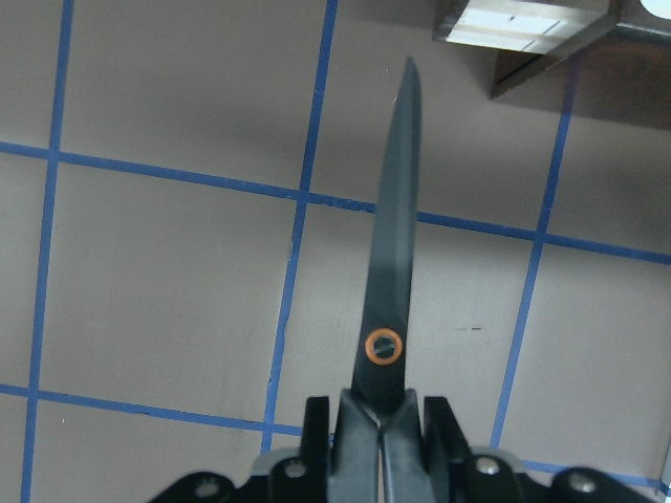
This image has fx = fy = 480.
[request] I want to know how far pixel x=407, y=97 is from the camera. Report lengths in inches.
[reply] 5.5 in
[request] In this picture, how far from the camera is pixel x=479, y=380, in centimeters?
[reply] 50.3 cm
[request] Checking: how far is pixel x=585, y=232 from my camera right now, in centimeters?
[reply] 48.4 cm
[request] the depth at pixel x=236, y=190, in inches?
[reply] 18.5 in
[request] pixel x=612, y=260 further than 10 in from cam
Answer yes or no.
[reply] yes
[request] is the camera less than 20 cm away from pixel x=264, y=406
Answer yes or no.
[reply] no
